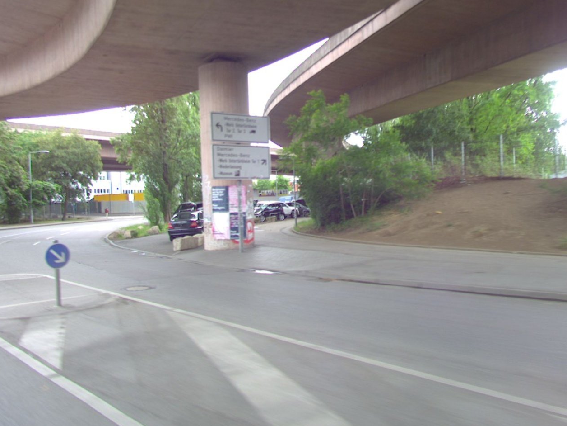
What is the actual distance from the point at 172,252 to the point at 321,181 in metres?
9.19

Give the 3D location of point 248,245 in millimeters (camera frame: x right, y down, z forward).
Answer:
(-1362, 1214, 17351)

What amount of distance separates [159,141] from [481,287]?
3629 centimetres

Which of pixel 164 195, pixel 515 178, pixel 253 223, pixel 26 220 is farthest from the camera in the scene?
pixel 26 220

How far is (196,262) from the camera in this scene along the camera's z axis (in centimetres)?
1468

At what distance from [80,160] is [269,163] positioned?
2094 inches

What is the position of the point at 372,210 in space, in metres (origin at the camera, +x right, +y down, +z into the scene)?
(4.56, -0.09, 22.97)

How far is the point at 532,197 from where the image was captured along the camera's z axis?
17282mm

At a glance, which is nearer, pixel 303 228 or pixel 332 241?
pixel 332 241

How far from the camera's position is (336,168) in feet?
73.8

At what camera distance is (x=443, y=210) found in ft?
61.7

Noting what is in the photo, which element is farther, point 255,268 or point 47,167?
point 47,167

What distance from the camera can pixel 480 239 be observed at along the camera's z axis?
14.5 metres

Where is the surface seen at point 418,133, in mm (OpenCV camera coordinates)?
(10456, -6017, 34768)

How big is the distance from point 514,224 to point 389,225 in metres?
5.13

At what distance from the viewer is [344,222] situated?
22.6 meters

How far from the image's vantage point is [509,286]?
8104 millimetres

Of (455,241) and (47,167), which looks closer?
(455,241)

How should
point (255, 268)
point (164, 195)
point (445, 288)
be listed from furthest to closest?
1. point (164, 195)
2. point (255, 268)
3. point (445, 288)

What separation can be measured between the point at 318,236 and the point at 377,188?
5.12m

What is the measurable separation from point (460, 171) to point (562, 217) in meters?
8.85

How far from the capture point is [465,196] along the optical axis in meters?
20.0

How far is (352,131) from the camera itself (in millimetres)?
20503
